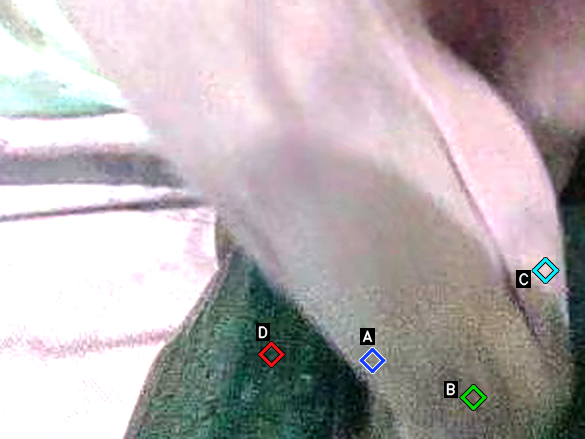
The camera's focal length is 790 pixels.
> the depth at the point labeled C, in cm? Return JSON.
{"answer_cm": 6.3}
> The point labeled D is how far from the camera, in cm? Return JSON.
{"answer_cm": 6.4}
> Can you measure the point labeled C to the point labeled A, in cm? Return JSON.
{"answer_cm": 1.6}
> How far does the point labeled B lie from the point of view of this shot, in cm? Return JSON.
{"answer_cm": 6.4}
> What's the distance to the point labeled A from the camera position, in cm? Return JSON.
{"answer_cm": 6.4}
